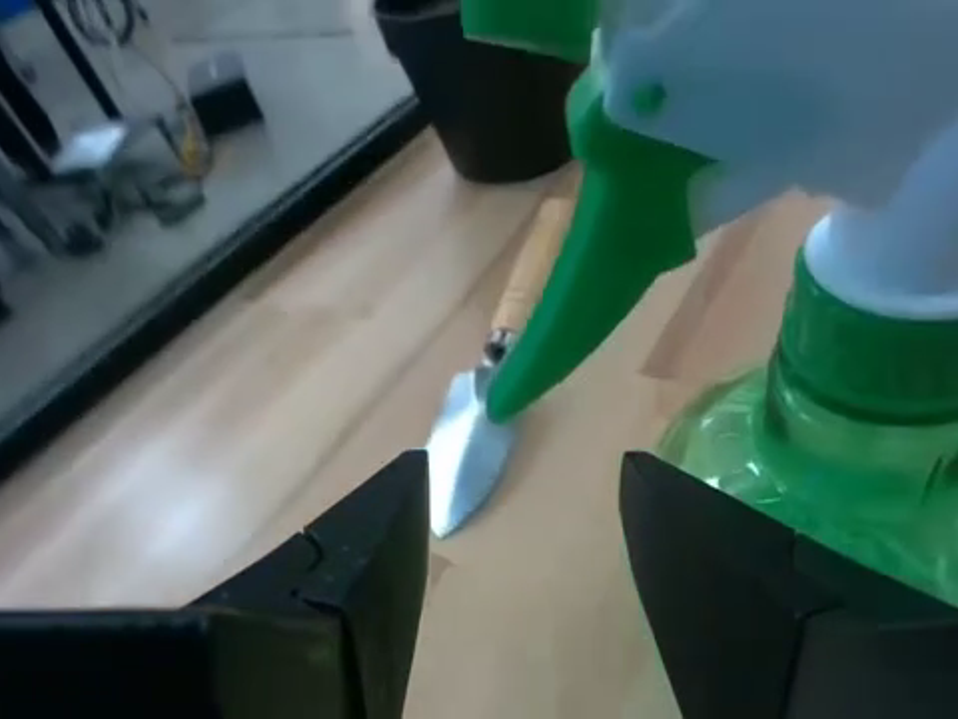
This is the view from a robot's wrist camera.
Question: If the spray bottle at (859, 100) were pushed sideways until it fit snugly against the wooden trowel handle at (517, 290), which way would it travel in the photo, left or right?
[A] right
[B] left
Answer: [B]

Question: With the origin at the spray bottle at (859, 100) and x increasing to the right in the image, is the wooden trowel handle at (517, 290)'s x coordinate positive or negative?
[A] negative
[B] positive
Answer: [A]

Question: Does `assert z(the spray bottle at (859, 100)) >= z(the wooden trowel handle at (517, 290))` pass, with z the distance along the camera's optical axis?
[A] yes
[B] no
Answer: [B]

